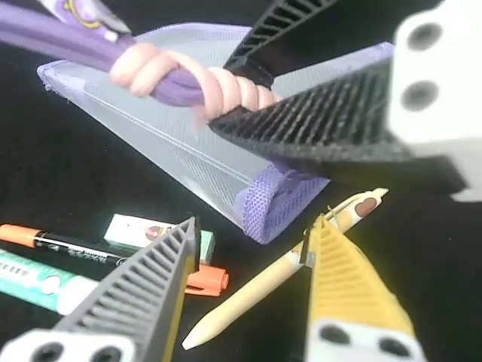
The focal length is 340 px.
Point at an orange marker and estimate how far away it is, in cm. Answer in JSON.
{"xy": [212, 279], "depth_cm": 17.6}
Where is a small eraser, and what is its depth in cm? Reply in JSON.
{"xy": [131, 231], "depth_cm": 20.2}
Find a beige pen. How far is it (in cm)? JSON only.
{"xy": [355, 207], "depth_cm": 19.2}
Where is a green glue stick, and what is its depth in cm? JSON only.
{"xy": [44, 286], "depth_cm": 17.6}
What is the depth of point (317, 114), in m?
0.075
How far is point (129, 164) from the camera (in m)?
0.249
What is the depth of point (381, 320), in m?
0.077
